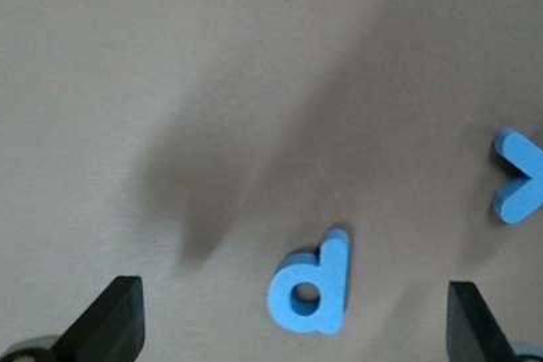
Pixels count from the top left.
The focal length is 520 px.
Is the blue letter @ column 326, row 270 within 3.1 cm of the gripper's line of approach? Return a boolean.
True

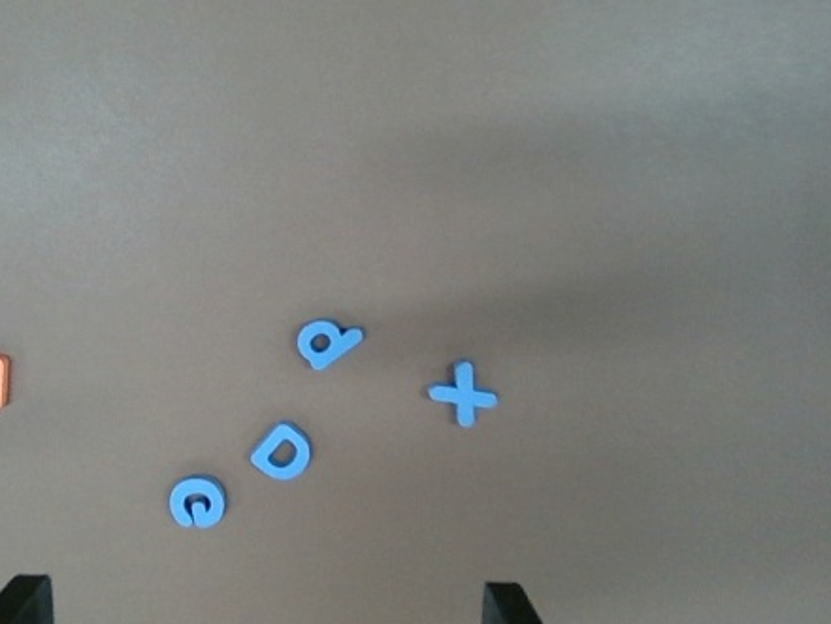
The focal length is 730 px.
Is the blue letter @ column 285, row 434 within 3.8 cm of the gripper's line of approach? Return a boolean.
True

